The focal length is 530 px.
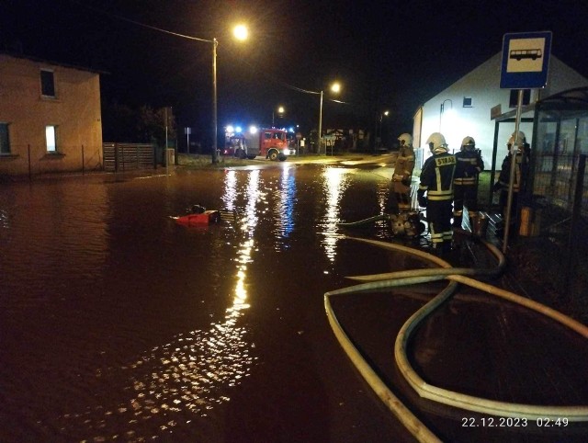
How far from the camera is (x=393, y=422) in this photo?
11.3 feet

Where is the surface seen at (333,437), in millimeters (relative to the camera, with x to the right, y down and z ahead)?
(241, 1327, 3275)

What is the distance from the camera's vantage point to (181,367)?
4273 millimetres

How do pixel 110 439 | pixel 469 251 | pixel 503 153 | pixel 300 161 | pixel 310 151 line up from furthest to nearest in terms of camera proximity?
1. pixel 310 151
2. pixel 300 161
3. pixel 503 153
4. pixel 469 251
5. pixel 110 439

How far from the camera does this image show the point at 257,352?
458cm

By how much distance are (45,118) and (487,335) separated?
81.4 feet

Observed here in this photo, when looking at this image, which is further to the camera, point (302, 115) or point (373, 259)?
point (302, 115)

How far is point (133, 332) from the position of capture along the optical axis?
4.99m

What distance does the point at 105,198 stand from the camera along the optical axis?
1527cm

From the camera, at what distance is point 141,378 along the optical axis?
4051mm

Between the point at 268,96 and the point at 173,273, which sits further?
the point at 268,96

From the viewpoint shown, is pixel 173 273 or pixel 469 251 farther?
pixel 469 251

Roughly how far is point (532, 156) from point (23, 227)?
9433 mm

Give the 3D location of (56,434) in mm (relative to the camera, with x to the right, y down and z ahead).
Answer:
(-1456, 1304, 3260)

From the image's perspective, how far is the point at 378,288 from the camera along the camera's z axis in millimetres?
6508

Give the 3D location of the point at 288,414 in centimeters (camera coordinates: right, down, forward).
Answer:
(-3, 129, 354)

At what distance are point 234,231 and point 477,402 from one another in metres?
7.27

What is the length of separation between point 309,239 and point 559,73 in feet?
86.3

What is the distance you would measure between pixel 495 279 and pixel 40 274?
19.4 ft

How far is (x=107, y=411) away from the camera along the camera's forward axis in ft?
11.7

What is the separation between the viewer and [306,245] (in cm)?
902

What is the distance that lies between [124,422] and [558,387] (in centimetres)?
311

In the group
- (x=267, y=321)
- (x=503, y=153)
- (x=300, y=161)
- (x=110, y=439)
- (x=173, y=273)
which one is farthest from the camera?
(x=300, y=161)
